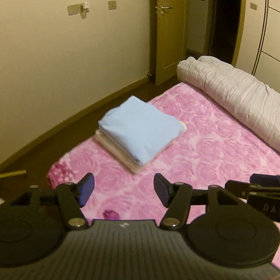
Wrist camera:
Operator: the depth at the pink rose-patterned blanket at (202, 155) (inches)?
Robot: 25.1 inches
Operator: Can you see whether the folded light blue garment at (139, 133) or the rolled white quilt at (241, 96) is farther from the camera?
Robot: The rolled white quilt
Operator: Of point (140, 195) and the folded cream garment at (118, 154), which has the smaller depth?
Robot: Point (140, 195)
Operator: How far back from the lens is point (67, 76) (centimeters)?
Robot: 116.6 centimeters
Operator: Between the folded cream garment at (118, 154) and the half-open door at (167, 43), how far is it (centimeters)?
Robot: 166.1 centimeters
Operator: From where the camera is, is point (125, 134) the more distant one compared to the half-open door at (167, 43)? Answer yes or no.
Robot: No
